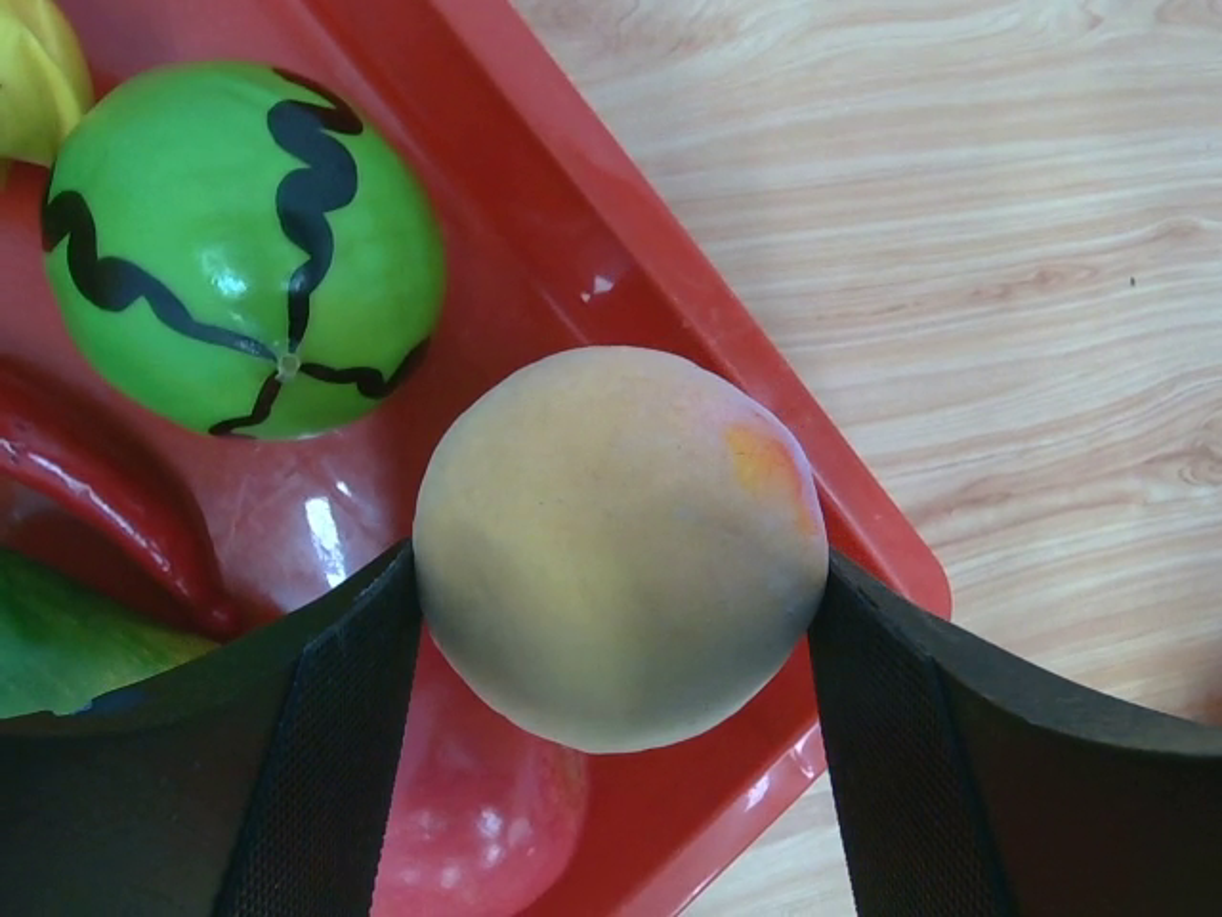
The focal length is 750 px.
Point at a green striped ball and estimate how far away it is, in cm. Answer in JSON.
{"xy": [239, 249], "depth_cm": 13.6}
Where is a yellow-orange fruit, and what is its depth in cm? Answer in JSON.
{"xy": [621, 551], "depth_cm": 11.3}
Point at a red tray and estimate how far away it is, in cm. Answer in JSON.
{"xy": [571, 170], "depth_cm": 15.8}
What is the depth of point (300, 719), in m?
0.090
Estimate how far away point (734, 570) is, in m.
0.115
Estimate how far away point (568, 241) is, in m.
0.185
